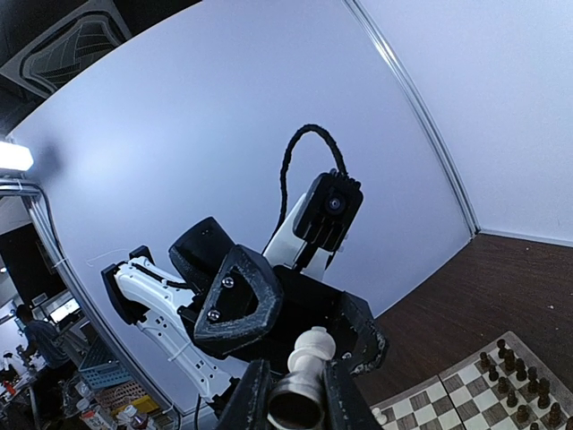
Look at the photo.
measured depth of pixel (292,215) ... 221 millimeters
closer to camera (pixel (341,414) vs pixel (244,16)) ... Pixel (341,414)
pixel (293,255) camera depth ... 220 millimeters
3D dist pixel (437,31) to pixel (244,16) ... 478 millimeters
